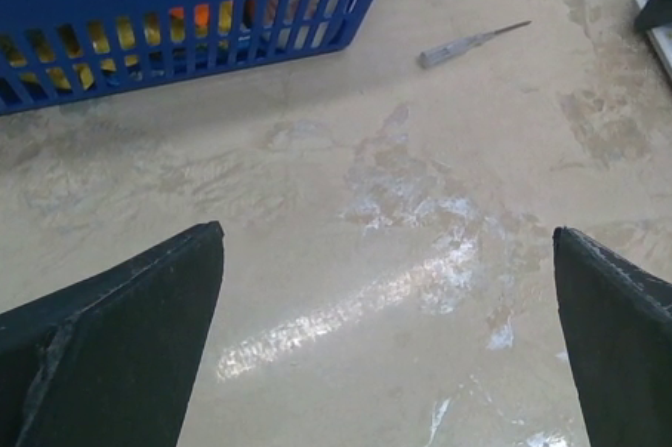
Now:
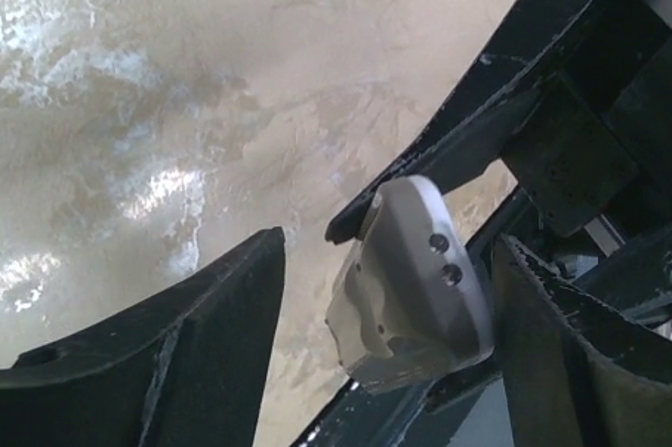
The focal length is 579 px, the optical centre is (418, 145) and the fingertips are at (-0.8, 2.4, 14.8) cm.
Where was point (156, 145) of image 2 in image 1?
[478, 254]
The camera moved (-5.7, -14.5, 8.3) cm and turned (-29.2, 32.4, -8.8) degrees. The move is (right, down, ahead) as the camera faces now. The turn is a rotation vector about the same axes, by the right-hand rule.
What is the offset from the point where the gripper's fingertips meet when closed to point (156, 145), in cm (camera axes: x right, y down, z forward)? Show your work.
Match in image 1: (478, 254)
Lens distortion: small
Corrected for the turn = (478, 254) rotated by (29.2, -32.4, 8.8) degrees = (123, -83)
Parallax in y = -83 − 145 = -228 px
Pixels from centre = -83 − 145 = -228 px
Depth = (focal length × move down − pixels from centre × move ahead) / parallax = (579 × (-14.5) − (-228) × 8.3) / (-228) = (-8395.5 − (-1892.4)) / (-228) = -6503.1 / (-228) = 28.5 cm
Right of the camera = (x − centre x) × depth / focal length = (156 − 418) × 28.5 / 579 = -12.9 cm
Down from the camera = (y − centre y) × depth / focal length = (145 − 145) × 28.5 / 579 = 0.0 cm
From the fingertips = (right, down, depth) − fingertips = (-12.9, 0.0, 28.5) − (-0.8, 2.4, 14.8) = (-12.1, -2.4, 13.7) cm
Would the fingertips close on that exact spot? no
